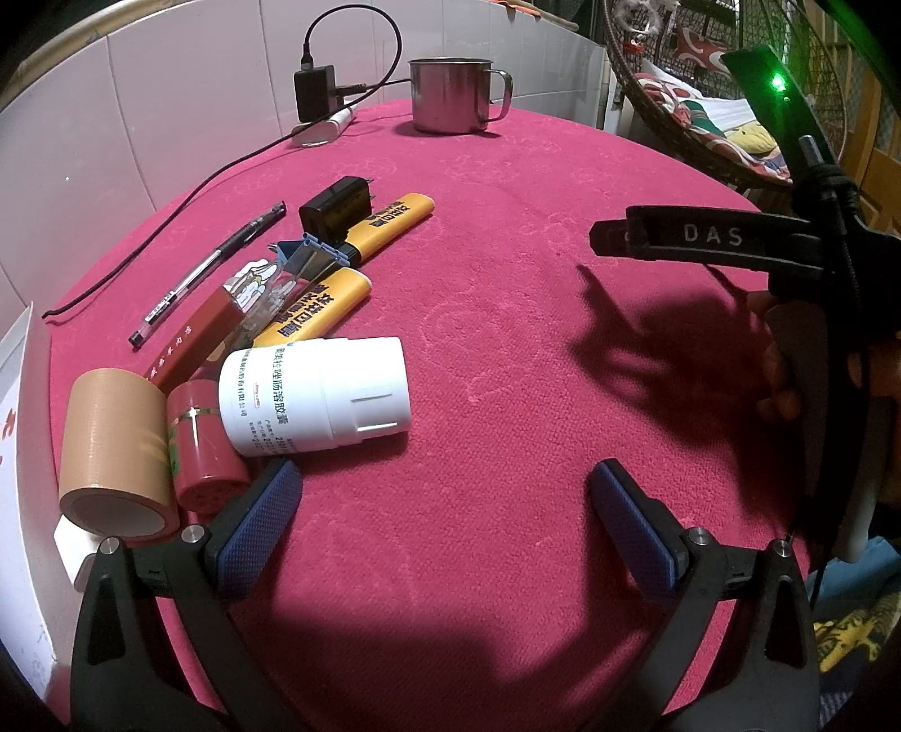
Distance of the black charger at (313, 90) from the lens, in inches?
around 10.4 in

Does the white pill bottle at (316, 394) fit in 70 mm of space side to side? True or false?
true

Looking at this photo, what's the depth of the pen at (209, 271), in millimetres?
around 177 mm

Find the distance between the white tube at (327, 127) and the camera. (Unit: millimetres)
around 301 mm

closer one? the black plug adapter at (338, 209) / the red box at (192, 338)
the red box

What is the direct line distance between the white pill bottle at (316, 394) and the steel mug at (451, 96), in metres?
around 0.343 m

